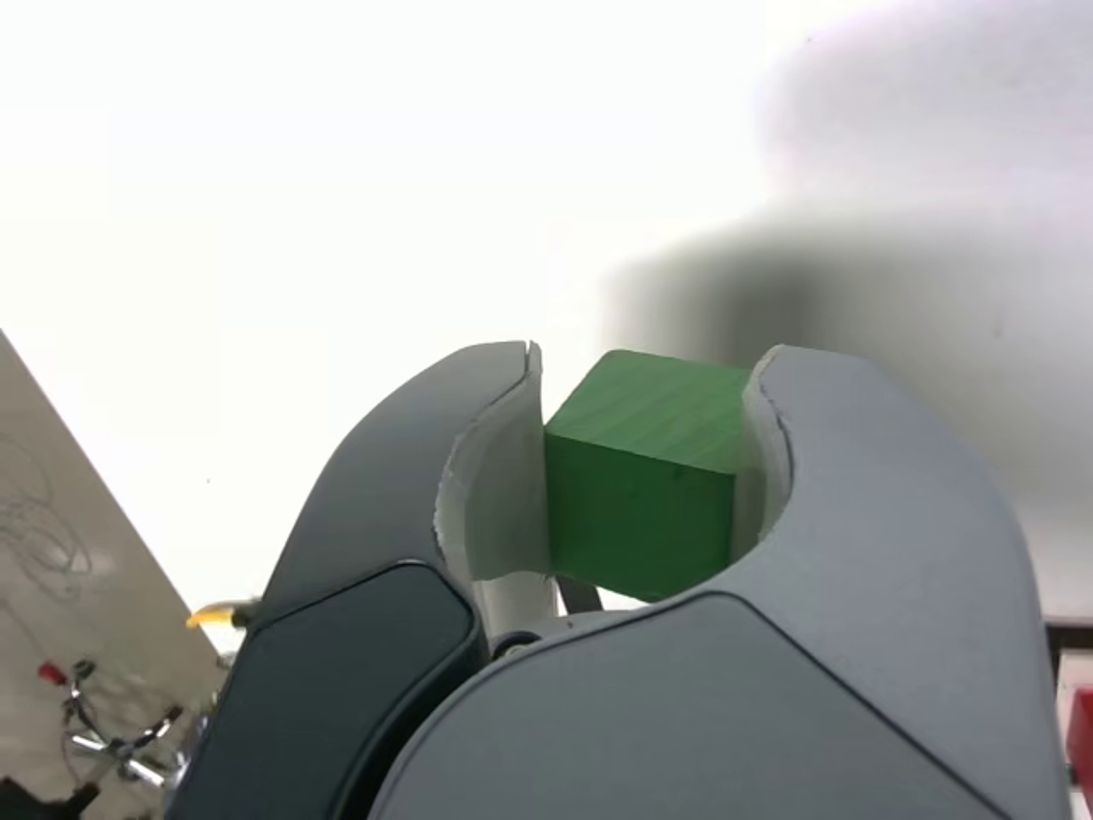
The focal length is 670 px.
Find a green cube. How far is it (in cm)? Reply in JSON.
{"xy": [644, 474], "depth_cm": 11.3}
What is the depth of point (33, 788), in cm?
300.0
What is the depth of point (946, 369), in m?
0.223
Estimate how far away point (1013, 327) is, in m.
0.210
